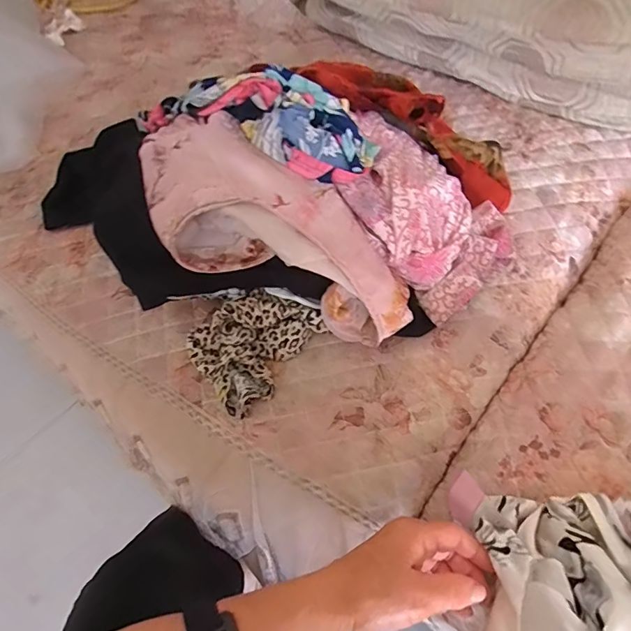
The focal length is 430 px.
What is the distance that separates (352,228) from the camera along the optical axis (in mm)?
410

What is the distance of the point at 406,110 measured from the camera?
1.591ft

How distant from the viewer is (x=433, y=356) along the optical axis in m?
0.466

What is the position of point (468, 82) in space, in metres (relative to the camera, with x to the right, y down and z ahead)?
(0.261, -0.397, 0.738)

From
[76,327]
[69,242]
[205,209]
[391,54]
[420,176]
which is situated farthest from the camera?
[391,54]

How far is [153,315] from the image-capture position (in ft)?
1.652

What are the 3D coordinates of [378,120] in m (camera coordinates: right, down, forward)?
(0.075, -0.230, 0.511)

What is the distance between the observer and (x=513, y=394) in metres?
0.460

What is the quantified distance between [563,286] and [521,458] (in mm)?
244

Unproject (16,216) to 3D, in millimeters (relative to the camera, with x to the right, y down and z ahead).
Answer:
(-423, -141, 613)

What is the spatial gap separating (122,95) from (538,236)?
728mm

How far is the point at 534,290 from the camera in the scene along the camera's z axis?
0.522 meters

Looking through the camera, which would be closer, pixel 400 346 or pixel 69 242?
pixel 400 346

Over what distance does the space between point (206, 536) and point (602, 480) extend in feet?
1.276

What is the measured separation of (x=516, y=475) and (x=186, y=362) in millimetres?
347

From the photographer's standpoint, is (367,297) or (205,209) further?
(367,297)

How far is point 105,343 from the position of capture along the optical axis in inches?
19.74

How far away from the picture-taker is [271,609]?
11.18 inches

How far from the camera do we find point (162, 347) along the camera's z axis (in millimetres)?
498

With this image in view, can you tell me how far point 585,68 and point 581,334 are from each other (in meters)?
0.381

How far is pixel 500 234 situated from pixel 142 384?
1.459ft

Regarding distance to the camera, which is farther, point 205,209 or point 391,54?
point 391,54

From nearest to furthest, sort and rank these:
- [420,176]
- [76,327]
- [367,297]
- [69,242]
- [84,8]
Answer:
[367,297] → [420,176] → [76,327] → [69,242] → [84,8]
